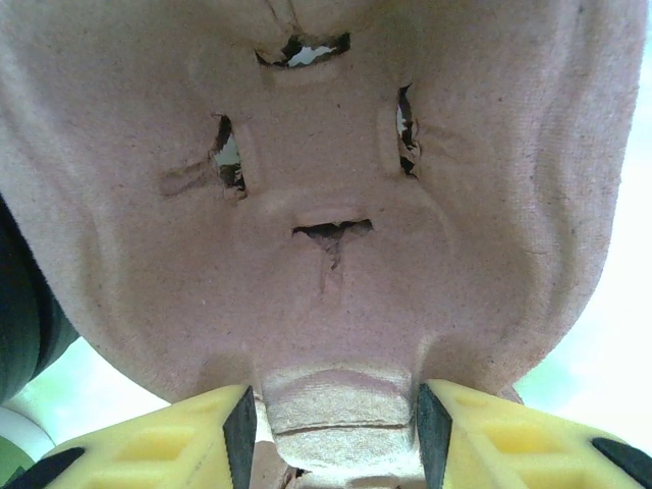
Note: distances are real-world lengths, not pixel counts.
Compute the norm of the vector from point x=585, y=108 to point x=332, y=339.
2.4 inches
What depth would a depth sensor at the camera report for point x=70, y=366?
7.2 inches
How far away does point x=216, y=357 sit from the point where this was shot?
3.4 inches
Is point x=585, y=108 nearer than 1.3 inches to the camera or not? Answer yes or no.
No
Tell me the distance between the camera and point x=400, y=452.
3.4 inches
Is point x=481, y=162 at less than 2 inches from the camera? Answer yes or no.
No
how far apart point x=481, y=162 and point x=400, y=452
2.5 inches
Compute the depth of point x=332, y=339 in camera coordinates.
3.3 inches
